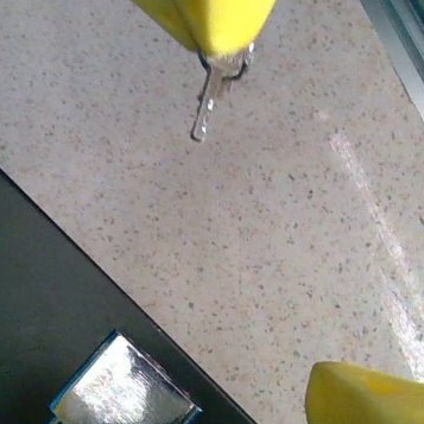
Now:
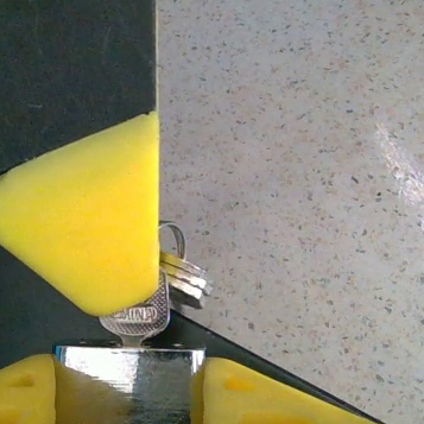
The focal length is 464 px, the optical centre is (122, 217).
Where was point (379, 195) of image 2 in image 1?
[311, 192]
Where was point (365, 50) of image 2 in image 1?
[310, 56]
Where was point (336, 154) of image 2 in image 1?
[277, 153]
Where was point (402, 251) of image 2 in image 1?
[325, 243]
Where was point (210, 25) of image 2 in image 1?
hidden
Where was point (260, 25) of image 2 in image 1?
hidden
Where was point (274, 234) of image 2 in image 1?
[217, 223]
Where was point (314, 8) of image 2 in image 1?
hidden
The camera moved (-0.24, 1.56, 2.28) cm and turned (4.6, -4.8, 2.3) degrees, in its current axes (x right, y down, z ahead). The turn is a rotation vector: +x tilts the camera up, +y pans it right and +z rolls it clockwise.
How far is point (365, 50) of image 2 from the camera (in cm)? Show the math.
In image 1: (310, 56)
Lens distortion: small
With the camera's turn undone = (310, 56) rotated by (-4.6, 4.8, -2.3) degrees = (345, 83)
Parallax in y = 83 - 50 = 33 px
Pixels from centre = 83 - 217 = -134 px
Depth = (focal length · move down - pixels from centre · move ahead) / parallax = (464 · 1.56 - (-134) · 2.28) / 33 = (723.84 - (-305.52)) / 33 = 1029.36 / 33 = 31.2 cm
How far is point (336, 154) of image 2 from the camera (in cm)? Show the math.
In image 1: (277, 153)
Lens distortion: small
With the camera's turn undone = (277, 153) rotated by (-4.6, 4.8, -2.3) degrees = (318, 182)
Parallax in y = 182 - 154 = 28 px
Pixels from centre = 182 - 217 = -35 px
Depth = (focal length · move down - pixels from centre · move ahead) / parallax = (464 · 1.56 - (-35) · 2.28) / 28 = (723.84 - (-79.8)) / 28 = 803.64 / 28 = 28.7 cm
